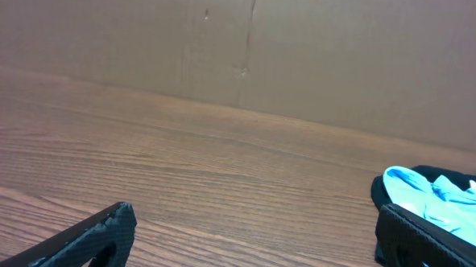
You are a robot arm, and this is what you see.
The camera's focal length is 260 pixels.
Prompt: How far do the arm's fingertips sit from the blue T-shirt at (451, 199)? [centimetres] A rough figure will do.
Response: 43 centimeters

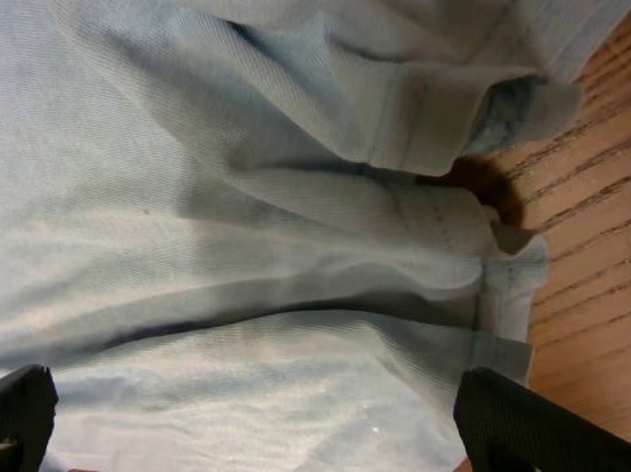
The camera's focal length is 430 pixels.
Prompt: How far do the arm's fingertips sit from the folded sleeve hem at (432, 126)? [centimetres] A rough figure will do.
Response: 7 centimeters

